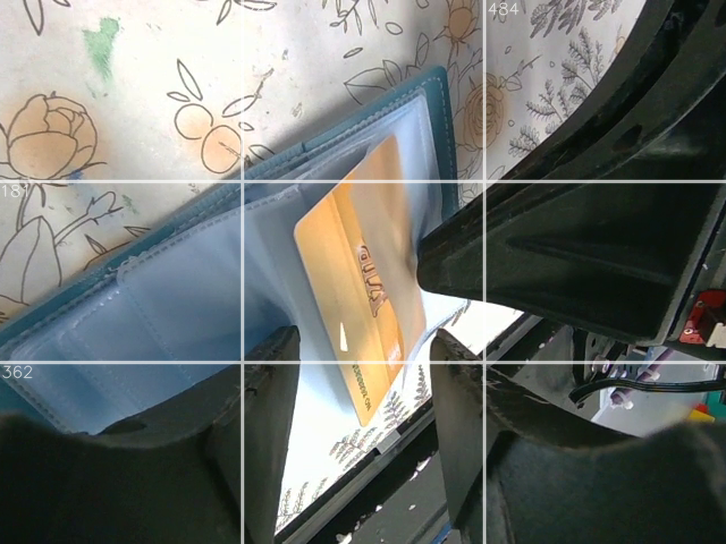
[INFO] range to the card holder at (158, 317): 123 millimetres
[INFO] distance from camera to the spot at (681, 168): 132 millimetres
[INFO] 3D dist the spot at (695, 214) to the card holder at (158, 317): 145 millimetres
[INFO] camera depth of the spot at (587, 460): 43 millimetres
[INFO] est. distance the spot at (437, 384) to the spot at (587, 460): 90 millimetres
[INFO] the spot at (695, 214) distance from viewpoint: 130 millimetres
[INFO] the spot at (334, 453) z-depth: 193 millimetres
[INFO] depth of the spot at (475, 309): 233 millimetres
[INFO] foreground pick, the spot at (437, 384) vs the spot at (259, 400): The spot at (259, 400)
